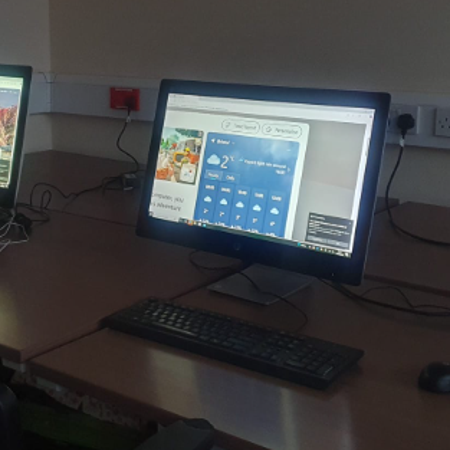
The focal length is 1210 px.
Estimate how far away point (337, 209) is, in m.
2.21
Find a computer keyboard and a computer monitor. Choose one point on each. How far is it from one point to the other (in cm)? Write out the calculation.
Computer keyboard: pixel (239, 342), depth ≈ 204.0 cm
Computer monitor: pixel (266, 176), depth ≈ 228.3 cm
Gap across the image ≈ 30.0 cm
Depth gap = 228.3 - 204.0 = 24.3 cm
Total distance = √(gap across the image² + depth gap²) = √(30.0² + 24.3²) = 38.6 cm
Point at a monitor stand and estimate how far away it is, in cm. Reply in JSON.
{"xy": [263, 282], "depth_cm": 235.0}
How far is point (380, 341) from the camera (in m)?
2.09
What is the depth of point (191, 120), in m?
2.39
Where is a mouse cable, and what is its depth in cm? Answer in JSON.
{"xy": [430, 314], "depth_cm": 219.5}
